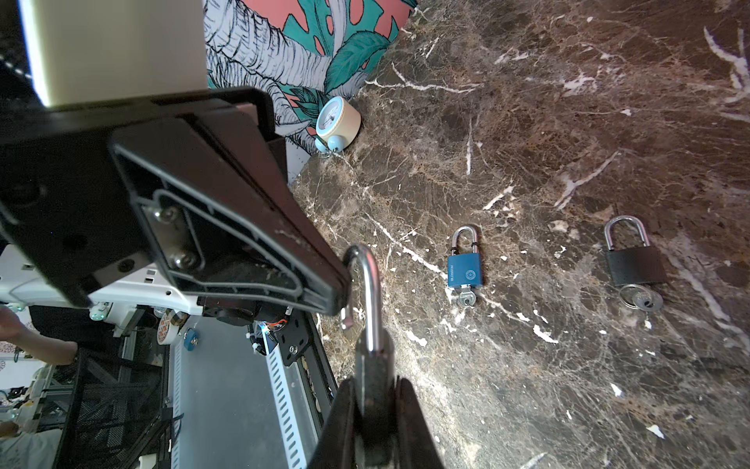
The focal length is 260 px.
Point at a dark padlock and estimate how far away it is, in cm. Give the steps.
Position in the image: (636, 266)
Edge pixels: (620, 215), (641, 283)
Size in the image = sqrt((641 - 620)^2 + (283 - 215)^2) = 71 px
Physical size ≈ 5.8 cm
Distance = focal length * physical size / size in the image = 260 * 5.8 / 71 = 21.2 cm
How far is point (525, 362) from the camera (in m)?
0.249
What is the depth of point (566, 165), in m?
0.279
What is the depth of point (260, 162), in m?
0.094
